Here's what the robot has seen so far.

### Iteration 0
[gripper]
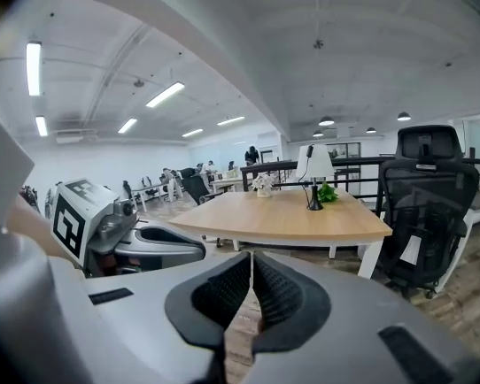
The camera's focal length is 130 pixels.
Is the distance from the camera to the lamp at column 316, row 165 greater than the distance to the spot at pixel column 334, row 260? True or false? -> False.
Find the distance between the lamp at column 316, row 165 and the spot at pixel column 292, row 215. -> 30.9 cm.
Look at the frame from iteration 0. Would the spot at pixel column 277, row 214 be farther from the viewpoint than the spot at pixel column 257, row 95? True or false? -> False.

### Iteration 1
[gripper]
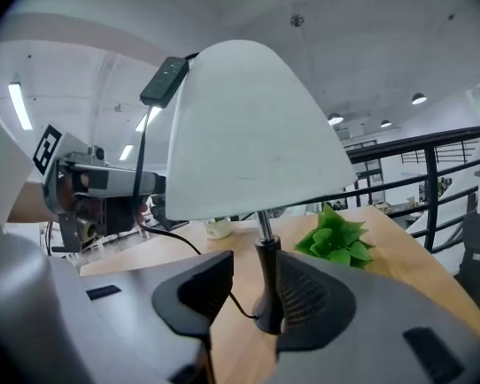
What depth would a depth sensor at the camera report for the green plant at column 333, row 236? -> 22.6 cm.
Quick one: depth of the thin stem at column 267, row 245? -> 17.0 cm.
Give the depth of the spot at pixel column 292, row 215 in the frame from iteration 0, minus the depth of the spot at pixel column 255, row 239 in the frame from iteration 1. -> 21.0 cm.
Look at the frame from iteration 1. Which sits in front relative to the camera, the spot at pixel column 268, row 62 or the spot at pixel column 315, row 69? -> The spot at pixel column 268, row 62.
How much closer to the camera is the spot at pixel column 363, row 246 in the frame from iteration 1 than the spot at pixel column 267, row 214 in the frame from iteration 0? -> 61.9 cm.
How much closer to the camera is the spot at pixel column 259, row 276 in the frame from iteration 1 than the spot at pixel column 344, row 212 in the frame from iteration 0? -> 32.5 cm.
